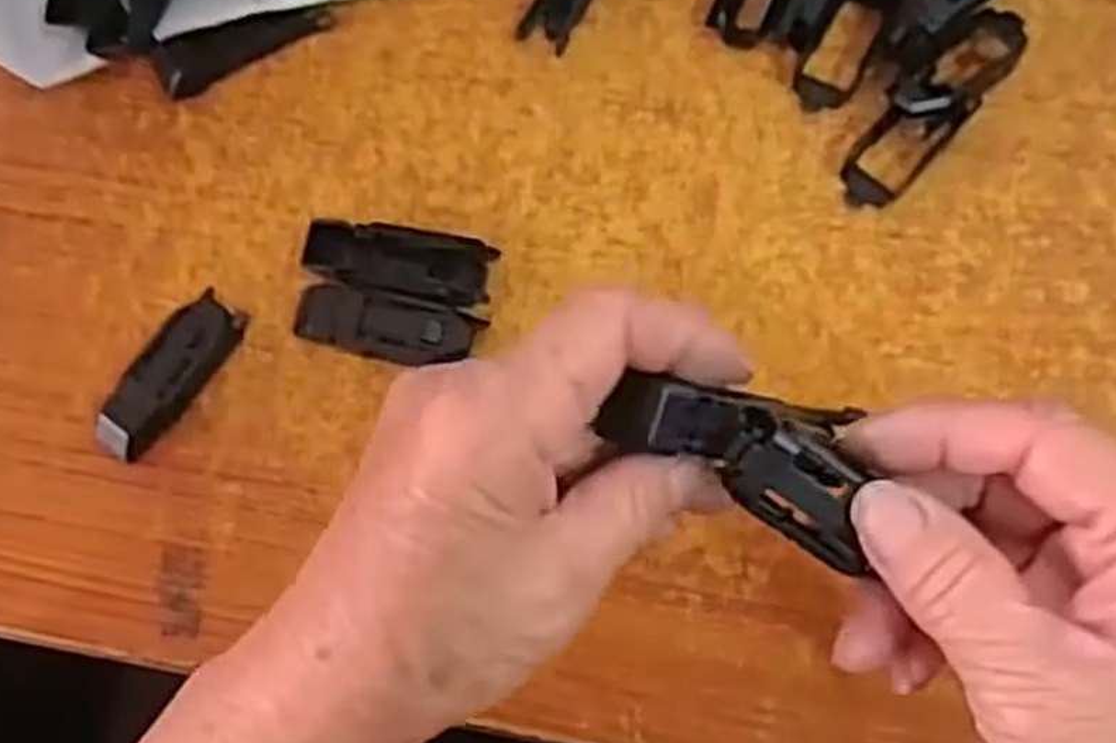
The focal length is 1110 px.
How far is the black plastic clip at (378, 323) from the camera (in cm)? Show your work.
Endpoints: (297, 305), (475, 345)
Physical size ~ 6.4 cm
Size in pixels = sqrt((475 - 297)**2 + (345 - 305)**2) = 182 px
Distance from the camera = focal length * physical size / size in pixels = 1110 * 6.4 / 182 = 39.0 cm
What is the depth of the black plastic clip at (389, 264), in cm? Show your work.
Endpoints: (305, 238), (490, 279)
Physical size ~ 6.7 cm
Size in pixels = sqrt((490 - 305)**2 + (279 - 238)**2) = 189 px
Distance from the camera = focal length * physical size / size in pixels = 1110 * 6.7 / 189 = 39.3 cm
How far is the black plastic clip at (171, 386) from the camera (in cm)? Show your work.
Endpoints: (225, 304), (108, 450)
Physical size ~ 6.8 cm
Size in pixels = sqrt((225 - 108)**2 + (450 - 304)**2) = 187 px
Distance from the camera = focal length * physical size / size in pixels = 1110 * 6.8 / 187 = 40.4 cm
